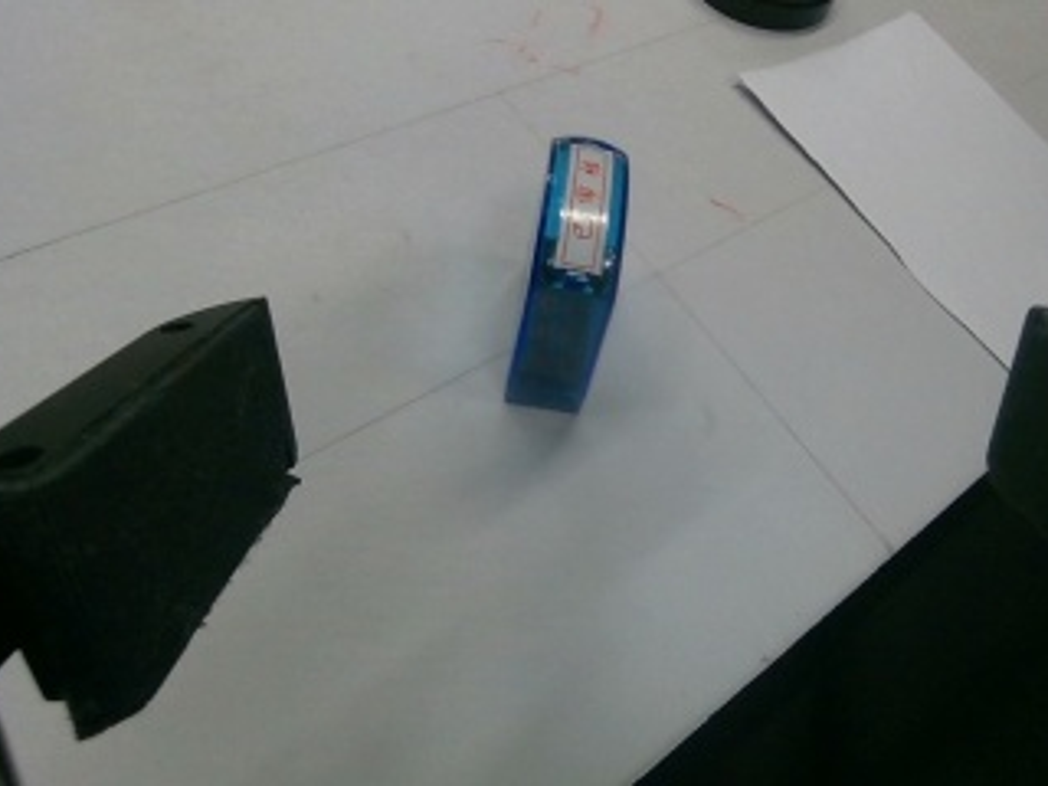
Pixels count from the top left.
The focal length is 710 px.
Q: How wide is the translucent blue plastic stamp where the fingers would close on it?
A: 1.8 centimetres.
Q: The translucent blue plastic stamp — how long is it?
A: 6.8 centimetres.
Q: What's the 3D distance the translucent blue plastic stamp at (574, 266) to the white paper sheet at (1010, 237)?
A: 19.8 centimetres.
